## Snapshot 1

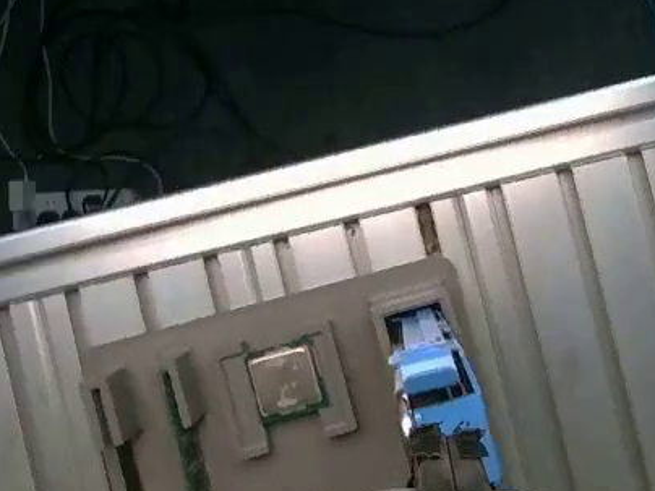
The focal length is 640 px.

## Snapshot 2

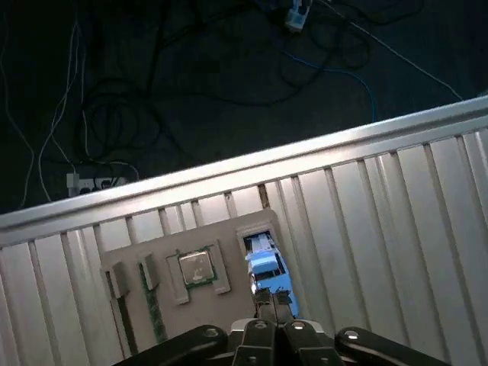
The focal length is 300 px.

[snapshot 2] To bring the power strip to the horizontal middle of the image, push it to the right.
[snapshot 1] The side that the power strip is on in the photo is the left.
